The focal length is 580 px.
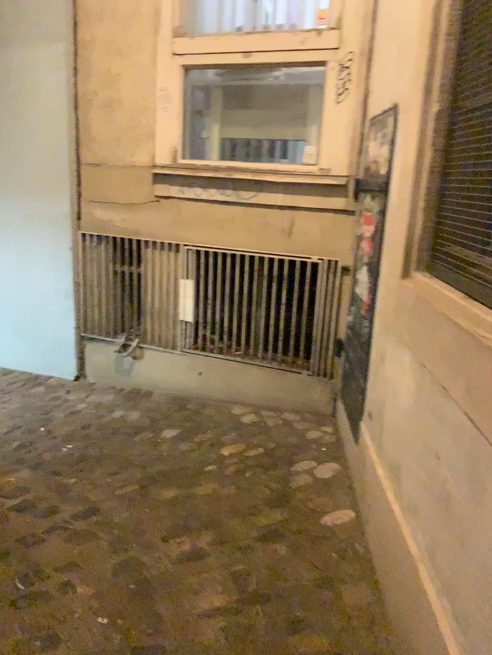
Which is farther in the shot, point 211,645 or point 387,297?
point 387,297

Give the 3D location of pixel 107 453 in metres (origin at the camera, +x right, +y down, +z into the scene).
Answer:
(-0.62, 0.57, 2.61)

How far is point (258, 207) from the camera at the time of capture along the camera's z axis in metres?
2.83

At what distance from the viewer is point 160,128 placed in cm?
295

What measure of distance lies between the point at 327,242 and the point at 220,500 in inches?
49.9

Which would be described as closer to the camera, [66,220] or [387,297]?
[387,297]

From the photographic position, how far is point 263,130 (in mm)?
2966

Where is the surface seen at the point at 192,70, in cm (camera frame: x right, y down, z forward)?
(-26, -128, 288)

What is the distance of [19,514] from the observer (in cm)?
212

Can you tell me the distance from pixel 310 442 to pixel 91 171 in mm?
1890

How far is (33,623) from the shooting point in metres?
1.59

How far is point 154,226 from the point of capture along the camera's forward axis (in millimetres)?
3117

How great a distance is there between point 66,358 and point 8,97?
5.10ft

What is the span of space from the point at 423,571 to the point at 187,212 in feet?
7.04

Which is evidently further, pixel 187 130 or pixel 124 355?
pixel 124 355

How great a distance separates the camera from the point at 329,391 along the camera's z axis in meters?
3.01

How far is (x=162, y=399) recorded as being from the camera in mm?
3203

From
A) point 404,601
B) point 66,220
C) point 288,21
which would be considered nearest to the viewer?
point 404,601

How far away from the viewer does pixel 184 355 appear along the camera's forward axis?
10.6ft

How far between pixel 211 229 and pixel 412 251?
145 cm

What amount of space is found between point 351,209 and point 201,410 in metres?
1.27

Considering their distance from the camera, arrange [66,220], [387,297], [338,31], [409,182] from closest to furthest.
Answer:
[409,182] < [387,297] < [338,31] < [66,220]

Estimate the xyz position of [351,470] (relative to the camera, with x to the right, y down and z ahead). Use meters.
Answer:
(0.43, 0.57, 2.34)
